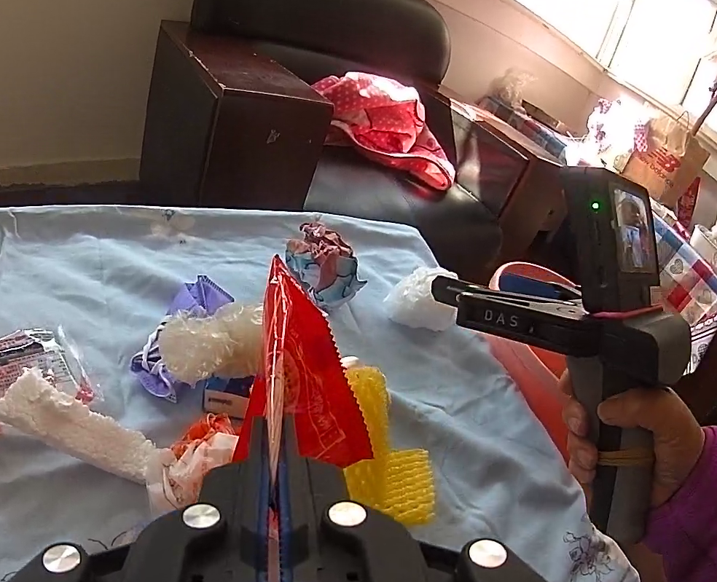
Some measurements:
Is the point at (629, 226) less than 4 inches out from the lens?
no
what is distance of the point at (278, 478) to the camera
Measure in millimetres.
92
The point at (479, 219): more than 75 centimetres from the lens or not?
yes
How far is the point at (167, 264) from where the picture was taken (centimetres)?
34.5
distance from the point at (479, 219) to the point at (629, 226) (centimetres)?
84.6
